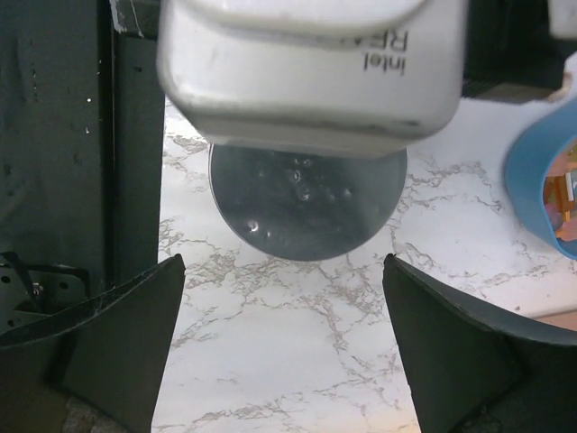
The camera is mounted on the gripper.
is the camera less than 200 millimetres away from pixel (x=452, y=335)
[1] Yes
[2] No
1
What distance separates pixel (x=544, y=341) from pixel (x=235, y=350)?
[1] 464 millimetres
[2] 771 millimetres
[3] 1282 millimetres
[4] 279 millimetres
4
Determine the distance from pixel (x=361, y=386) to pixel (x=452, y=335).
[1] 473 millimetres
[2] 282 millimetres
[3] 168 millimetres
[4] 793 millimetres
2
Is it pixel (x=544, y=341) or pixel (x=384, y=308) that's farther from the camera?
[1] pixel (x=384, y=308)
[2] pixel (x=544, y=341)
1
